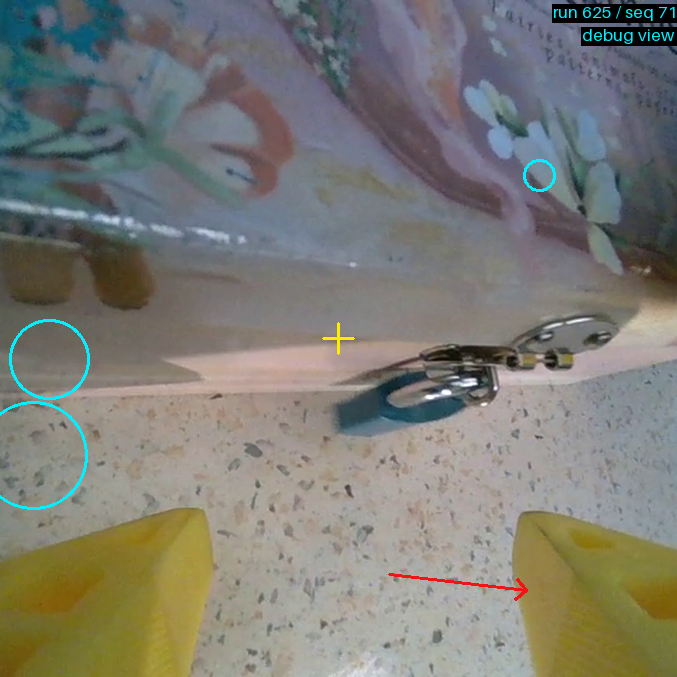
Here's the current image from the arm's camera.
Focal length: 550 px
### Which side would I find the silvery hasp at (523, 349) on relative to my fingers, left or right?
right

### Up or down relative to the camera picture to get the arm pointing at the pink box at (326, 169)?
up

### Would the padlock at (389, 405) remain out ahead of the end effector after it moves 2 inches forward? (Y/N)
N

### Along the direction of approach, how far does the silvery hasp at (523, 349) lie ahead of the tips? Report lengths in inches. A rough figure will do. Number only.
1

